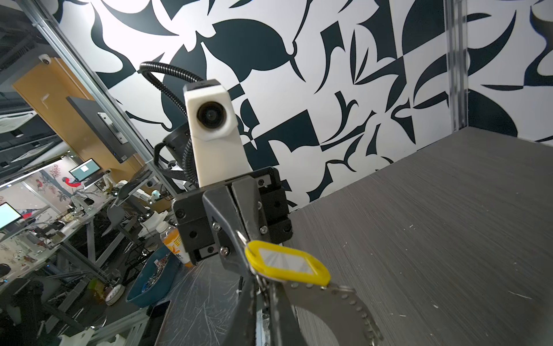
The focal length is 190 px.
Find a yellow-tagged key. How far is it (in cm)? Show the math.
Pixel: (283, 263)
Edge pixels: (245, 254), (330, 275)
Apparent size = sqrt((330 - 245)**2 + (275 - 254)**2) = 88 px
Real size ~ 4.6 cm
Distance from the camera = focal length * real size / apparent size = 190 * 4.6 / 88 = 9.9 cm
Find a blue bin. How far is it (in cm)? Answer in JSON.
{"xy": [140, 298], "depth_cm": 66.3}
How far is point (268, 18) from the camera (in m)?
0.552
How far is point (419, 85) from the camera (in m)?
0.654
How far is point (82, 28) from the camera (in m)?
0.540
